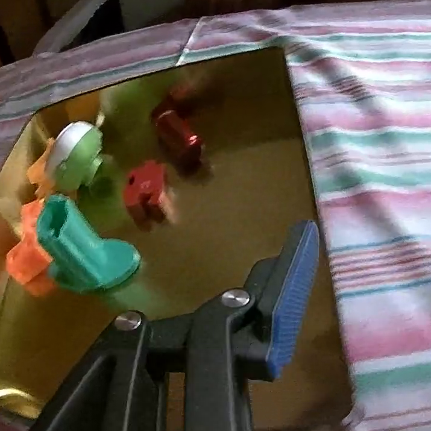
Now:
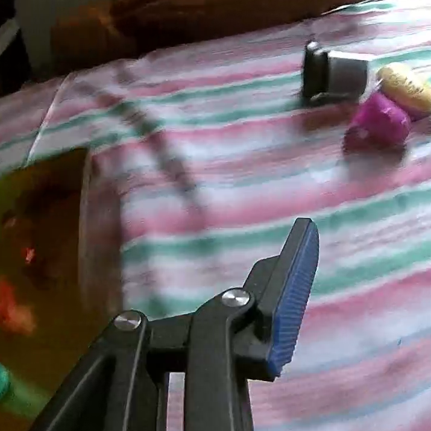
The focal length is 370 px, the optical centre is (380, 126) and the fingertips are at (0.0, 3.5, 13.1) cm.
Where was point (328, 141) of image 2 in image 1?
out of view
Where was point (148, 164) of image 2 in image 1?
[318, 81]
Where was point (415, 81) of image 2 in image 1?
out of view
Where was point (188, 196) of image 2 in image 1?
[364, 104]
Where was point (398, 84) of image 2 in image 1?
out of view
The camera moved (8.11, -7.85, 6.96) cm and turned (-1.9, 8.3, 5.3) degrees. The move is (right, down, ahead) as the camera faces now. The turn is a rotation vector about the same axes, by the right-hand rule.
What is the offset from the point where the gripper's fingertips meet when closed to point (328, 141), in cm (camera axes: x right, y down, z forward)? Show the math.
Match in image 1: out of view, so can't triangulate
Depth by eye ≈ 30.9 cm
Right of the camera = (x - centre x) · depth / focal length = (328 - 380) · 30.9 / 370 = -4.3 cm
Down from the camera = (y - centre y) · depth / focal length = (141 - 126) · 30.9 / 370 = 1.3 cm
Offset = (right, down, depth) - fingertips = (-4.3, 1.3, 30.9) - (0.0, 3.5, 13.1) = (-4.3, -2.2, 17.8) cm
Would the fingertips close on that exact spot? no
